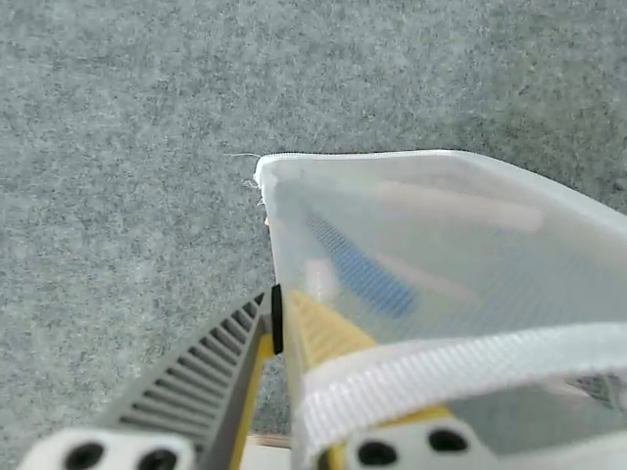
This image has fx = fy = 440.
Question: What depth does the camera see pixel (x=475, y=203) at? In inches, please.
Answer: 8.0 inches.

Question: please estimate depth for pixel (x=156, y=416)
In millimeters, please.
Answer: The depth is 63 millimeters.

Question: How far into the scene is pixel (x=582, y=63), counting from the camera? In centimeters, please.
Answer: Somewhere near 27.4 centimeters.

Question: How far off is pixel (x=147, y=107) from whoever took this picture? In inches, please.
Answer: That's 10.2 inches.

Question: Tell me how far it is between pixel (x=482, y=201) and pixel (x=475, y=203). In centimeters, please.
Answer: 0.3 centimeters or so.

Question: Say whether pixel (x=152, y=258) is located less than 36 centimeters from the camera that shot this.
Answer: Yes.

